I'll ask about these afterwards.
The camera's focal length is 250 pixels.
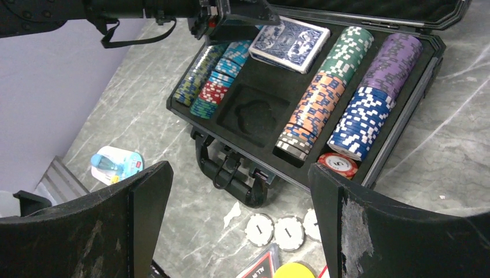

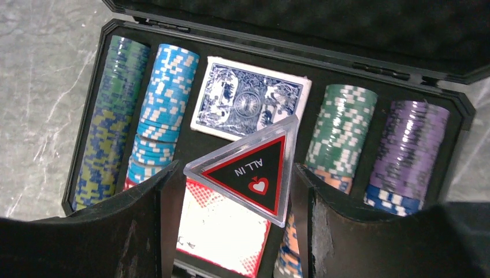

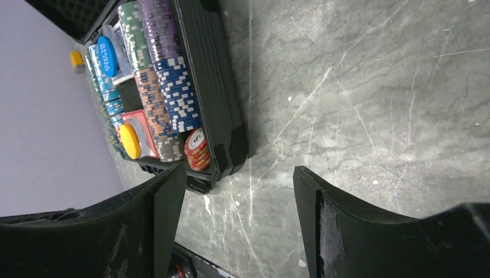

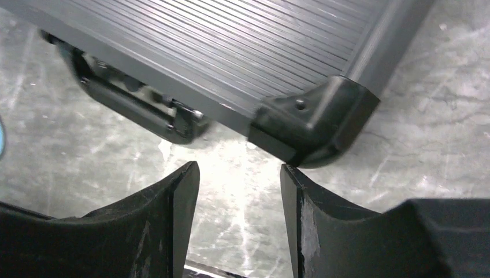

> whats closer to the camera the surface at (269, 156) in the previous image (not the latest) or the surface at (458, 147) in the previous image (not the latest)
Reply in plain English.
Checking the surface at (269, 156) in the previous image (not the latest) against the surface at (458, 147) in the previous image (not the latest), the one with less depth is the surface at (458, 147) in the previous image (not the latest).
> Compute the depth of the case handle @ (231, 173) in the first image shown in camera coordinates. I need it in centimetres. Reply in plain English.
The case handle @ (231, 173) in the first image shown is at a depth of 34.9cm.
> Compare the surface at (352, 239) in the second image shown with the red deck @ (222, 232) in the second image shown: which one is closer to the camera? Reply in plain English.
Out of the surface at (352, 239) in the second image shown and the red deck @ (222, 232) in the second image shown, closest to the camera is the surface at (352, 239) in the second image shown.
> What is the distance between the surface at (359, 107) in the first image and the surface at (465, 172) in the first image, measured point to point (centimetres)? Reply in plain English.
The surface at (465, 172) in the first image lies at a distance from the surface at (359, 107) in the first image of about 12.4cm.
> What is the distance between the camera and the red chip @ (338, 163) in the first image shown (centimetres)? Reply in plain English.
The range from the camera to the red chip @ (338, 163) in the first image shown is 26.0cm.
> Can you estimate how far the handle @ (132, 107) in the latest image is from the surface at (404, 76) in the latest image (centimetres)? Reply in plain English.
The Euclidean distance from the surface at (404, 76) in the latest image to the handle @ (132, 107) in the latest image measures 22.5cm.
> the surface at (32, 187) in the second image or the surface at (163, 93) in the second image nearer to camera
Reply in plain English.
Comparing the surface at (32, 187) in the second image and the surface at (163, 93) in the second image, the smaller distance from the camera belongs to the surface at (163, 93) in the second image.
